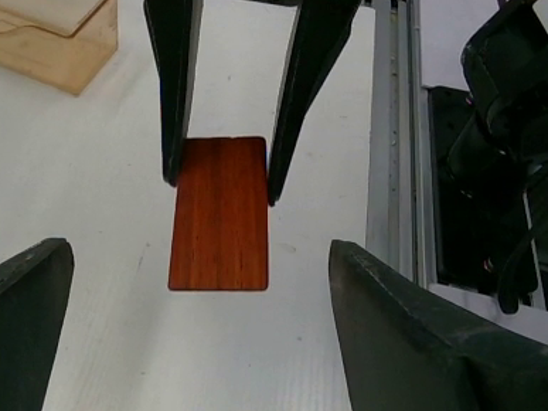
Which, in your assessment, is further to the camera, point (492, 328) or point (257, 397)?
point (257, 397)

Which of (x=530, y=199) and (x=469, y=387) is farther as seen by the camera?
(x=530, y=199)

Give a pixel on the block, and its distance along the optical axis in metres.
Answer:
(220,211), 0.178 metres

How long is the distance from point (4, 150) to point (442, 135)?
1.182ft

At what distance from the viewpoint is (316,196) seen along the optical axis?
0.438 meters

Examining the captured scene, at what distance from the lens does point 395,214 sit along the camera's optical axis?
1.456ft

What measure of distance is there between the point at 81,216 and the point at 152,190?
56mm

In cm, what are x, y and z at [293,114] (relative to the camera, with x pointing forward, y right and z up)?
(17.8, 0.6, 2.9)

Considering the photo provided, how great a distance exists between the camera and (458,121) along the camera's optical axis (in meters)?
0.503

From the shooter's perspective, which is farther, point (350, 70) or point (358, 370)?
point (350, 70)

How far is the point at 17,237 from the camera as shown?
37.1cm

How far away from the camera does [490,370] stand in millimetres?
67

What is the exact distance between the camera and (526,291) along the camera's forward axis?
0.419 m

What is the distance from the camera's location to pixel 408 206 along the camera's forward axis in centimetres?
45.2

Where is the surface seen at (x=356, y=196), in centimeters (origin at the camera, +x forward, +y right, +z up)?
(44.5, 6.3, 0.8)

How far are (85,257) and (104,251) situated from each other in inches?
0.51

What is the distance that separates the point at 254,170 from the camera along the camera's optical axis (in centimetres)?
18.8

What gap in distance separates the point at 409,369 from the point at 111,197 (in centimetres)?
34.5

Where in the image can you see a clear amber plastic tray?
(13,9)
